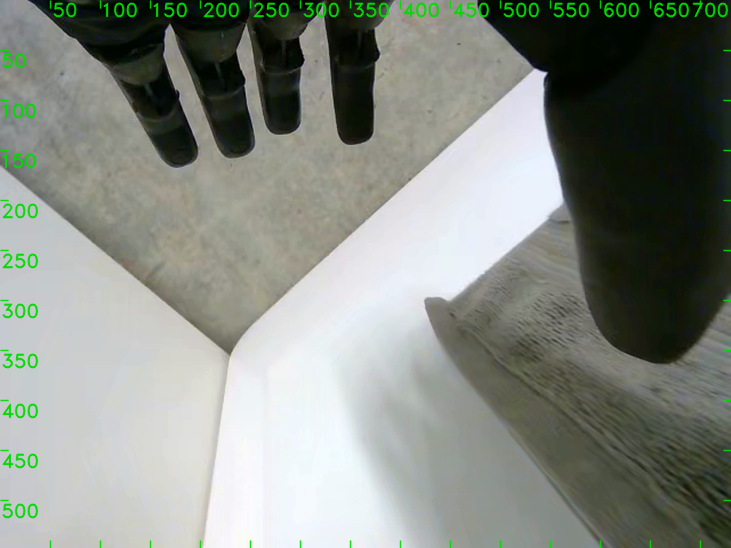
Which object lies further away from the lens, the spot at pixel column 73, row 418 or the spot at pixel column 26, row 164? The spot at pixel column 26, row 164
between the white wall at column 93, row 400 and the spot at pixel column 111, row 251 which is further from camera The spot at pixel column 111, row 251
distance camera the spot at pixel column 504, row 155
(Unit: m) 0.444 m
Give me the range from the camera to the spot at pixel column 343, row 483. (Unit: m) 0.265 m
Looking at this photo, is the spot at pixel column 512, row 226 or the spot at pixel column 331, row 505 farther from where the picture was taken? The spot at pixel column 512, row 226
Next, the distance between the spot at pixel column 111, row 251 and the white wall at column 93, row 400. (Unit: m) 0.258 m
